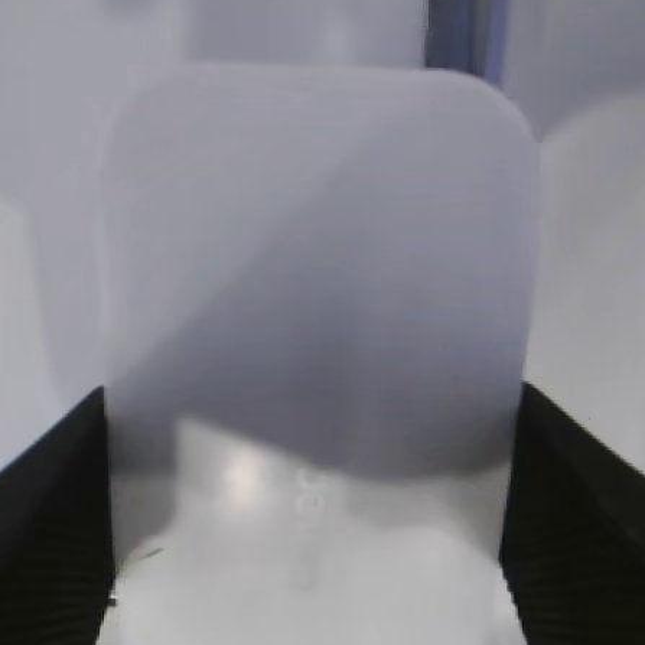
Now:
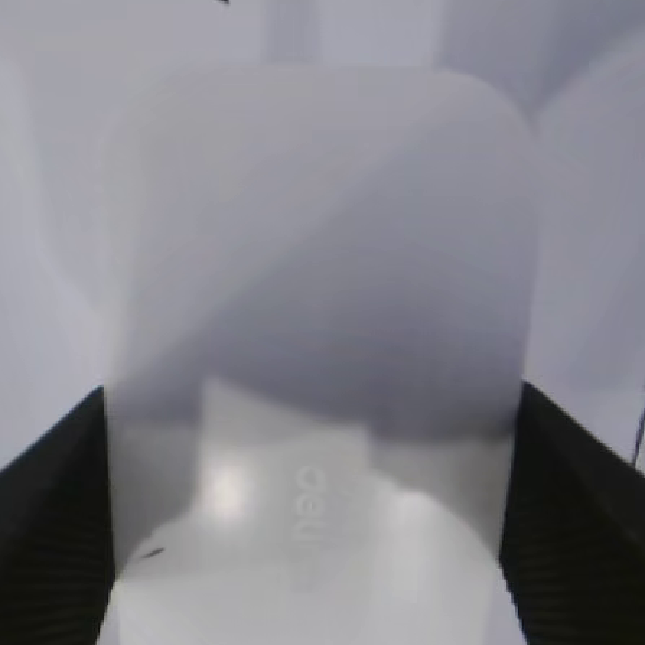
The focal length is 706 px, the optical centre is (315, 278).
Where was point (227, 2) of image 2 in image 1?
out of view
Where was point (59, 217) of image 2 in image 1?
out of view
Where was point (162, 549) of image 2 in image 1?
moved
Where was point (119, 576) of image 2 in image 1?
moved
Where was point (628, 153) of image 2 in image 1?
out of view
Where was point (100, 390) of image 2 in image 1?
on the gripper
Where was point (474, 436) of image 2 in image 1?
moved
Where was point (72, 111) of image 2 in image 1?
out of view
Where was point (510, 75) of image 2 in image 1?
out of view
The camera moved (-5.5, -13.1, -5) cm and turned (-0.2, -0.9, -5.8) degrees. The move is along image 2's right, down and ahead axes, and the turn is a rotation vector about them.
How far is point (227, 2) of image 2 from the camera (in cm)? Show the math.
Match in image 1: out of view, so can't triangulate
Depth by eye ~ 19.6 cm
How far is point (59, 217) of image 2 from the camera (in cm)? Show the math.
Match in image 1: out of view, so can't triangulate
Depth by eye ~ 20.7 cm
